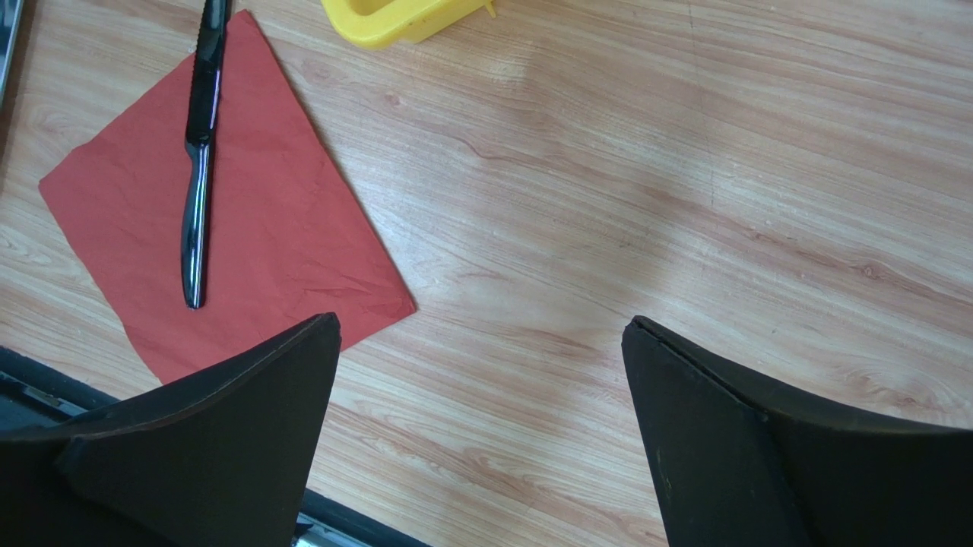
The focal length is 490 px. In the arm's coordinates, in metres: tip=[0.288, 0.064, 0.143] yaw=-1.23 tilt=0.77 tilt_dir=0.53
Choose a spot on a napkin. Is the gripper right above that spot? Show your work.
Napkin: pixel (285, 239)
Spot straight below the gripper: (522, 271)
Error right in the picture ≈ -0.146 m
Error up in the picture ≈ 0.018 m
Picture right, in the arm's axes = (cos(yaw), sin(yaw)) = (cos(-1.23), sin(-1.23)) = (0.334, -0.942)
Picture up, in the arm's axes = (-sin(yaw), cos(yaw)) = (0.942, 0.334)
Move = error right · picture right + error up · picture up = -0.146 · (0.334, -0.942) + 0.018 · (0.942, 0.334) = (-0.032, 0.144) m
Target = tip + move = (0.288, 0.064) + (-0.032, 0.144) = (0.256, 0.208) m
Distance to move = √((-0.032)² + 0.144²) = 0.148 m
Lined up (within 0.02 m)? 0.148 ≥ 0.02, so no
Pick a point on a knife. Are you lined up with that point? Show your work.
Knife: pixel (201, 159)
Spot straight below the gripper: (522, 271)
Error right in the picture ≈ -0.197 m
Error up in the picture ≈ 0.067 m
Picture right, in the arm's axes = (cos(yaw), sin(yaw)) = (cos(-1.23), sin(-1.23)) = (0.334, -0.942)
Picture up, in the arm's axes = (-sin(yaw), cos(yaw)) = (0.942, 0.334)
Move = error right · picture right + error up · picture up = -0.197 · (0.334, -0.942) + 0.067 · (0.942, 0.334) = (-0.003, 0.208) m
Target = tip + move = (0.288, 0.064) + (-0.003, 0.208) = (0.285, 0.272) m
Distance to move = √((-0.003)² + 0.208²) = 0.208 m
Lined up (within 0.02 m)? 0.208 ≥ 0.02, so no
